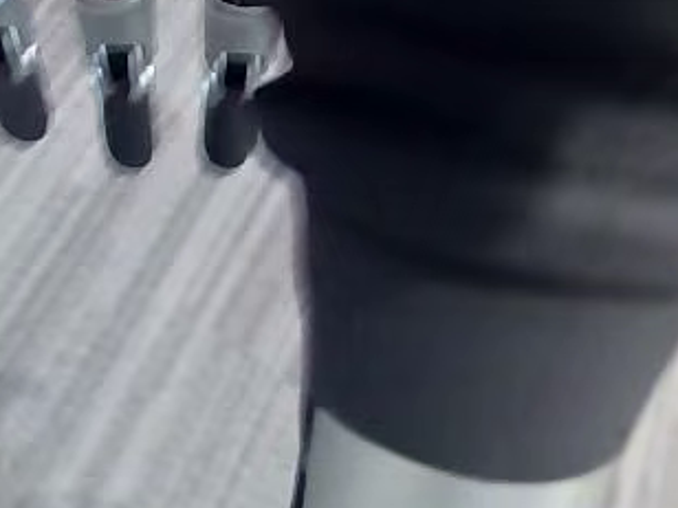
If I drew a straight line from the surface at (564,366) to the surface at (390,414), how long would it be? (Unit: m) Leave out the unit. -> 0.018
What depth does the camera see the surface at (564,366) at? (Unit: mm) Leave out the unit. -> 68
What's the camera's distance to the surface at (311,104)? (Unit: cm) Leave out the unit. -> 6.6
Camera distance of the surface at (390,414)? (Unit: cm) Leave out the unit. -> 7.3
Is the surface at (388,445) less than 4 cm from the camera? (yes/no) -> no
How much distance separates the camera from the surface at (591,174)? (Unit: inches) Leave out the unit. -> 2.4
